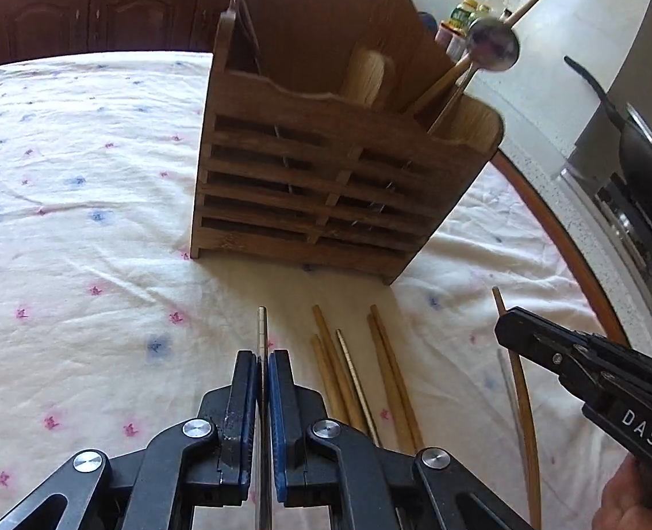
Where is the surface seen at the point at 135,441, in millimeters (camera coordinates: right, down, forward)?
(-82, 80, 128)

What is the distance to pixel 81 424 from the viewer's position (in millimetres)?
120

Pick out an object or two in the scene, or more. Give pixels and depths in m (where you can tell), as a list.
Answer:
- slatted wooden utensil holder (321, 180): 0.175 m
- floral white cloth (16, 238): 0.156 m
- metal chopstick (262, 321)
- wok (649, 169)

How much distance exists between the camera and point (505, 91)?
79.5 centimetres

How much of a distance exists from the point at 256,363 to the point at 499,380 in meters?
0.21

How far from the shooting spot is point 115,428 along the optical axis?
127 millimetres

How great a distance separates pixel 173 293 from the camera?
182 mm

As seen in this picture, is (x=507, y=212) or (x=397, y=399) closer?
(x=397, y=399)

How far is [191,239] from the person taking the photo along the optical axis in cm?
19.4

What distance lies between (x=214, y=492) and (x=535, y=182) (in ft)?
1.87

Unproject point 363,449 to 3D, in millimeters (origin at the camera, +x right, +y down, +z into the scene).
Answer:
(10, 43, 76)

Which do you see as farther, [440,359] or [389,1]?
[440,359]

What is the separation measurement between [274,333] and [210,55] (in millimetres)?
401

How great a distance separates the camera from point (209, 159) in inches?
6.08

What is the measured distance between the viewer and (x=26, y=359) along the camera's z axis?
4.84 inches

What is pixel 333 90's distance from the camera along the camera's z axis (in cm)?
19.1

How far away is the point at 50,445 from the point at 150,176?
0.635 ft

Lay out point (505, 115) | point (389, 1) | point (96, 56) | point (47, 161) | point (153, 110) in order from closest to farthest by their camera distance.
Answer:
1. point (389, 1)
2. point (47, 161)
3. point (153, 110)
4. point (96, 56)
5. point (505, 115)
